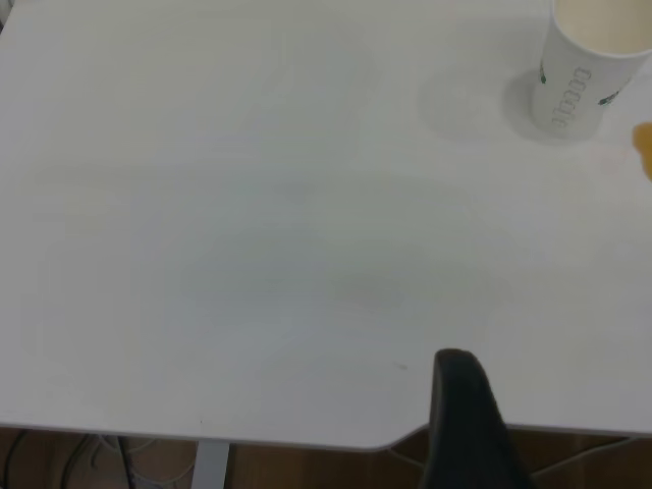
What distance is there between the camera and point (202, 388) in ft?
1.50

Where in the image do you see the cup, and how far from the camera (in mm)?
(586, 71), 462 mm

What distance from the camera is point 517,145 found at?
1.811 feet

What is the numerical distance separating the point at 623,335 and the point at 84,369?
403mm

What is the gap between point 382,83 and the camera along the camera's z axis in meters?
0.58

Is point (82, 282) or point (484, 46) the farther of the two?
point (484, 46)

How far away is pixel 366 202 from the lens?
0.53 meters

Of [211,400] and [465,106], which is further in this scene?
[465,106]

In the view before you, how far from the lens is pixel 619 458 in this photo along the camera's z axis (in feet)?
3.88

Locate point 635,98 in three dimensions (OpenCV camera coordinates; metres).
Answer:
(0.275, -0.140, 0.574)

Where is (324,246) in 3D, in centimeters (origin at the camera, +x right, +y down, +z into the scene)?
(-0.7, -0.5, 50.9)

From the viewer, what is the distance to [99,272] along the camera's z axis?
0.50 meters

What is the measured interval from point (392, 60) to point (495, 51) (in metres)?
0.10

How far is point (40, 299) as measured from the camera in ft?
1.61

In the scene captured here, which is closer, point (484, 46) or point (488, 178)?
point (488, 178)

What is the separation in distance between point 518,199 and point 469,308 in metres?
0.11

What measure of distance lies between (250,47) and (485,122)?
0.23 metres

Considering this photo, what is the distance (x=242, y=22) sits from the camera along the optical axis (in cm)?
61.9
